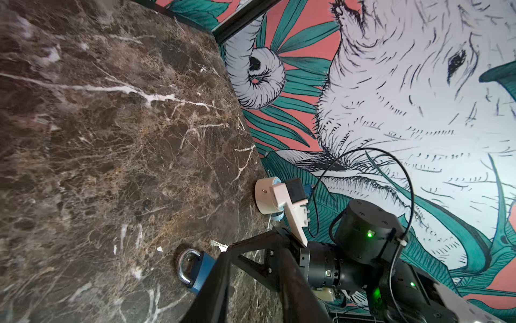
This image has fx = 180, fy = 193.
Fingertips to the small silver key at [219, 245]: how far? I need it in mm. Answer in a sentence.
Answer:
The small silver key at [219, 245] is located 239 mm from the end effector's fingertips.
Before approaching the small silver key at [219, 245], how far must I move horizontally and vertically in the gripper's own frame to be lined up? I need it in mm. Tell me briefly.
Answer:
Move 54 mm left and 178 mm down.
